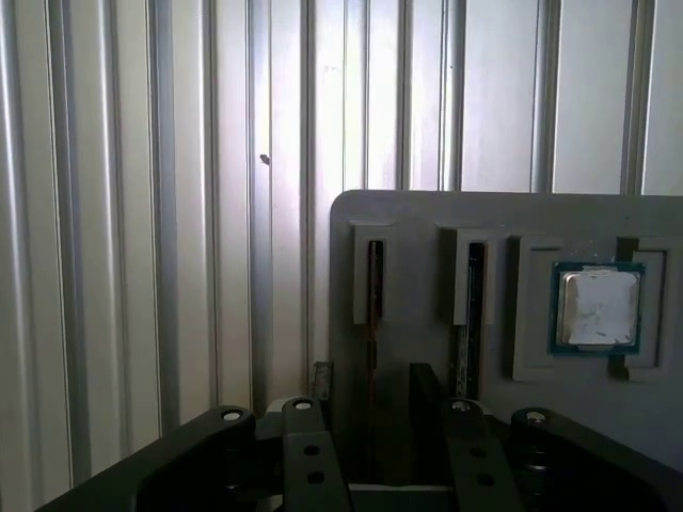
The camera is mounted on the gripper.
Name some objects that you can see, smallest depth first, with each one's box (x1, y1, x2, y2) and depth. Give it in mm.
- CPU processor chip: [550, 262, 645, 355], 163 mm
- gray plastic tray: [330, 191, 683, 481], 169 mm

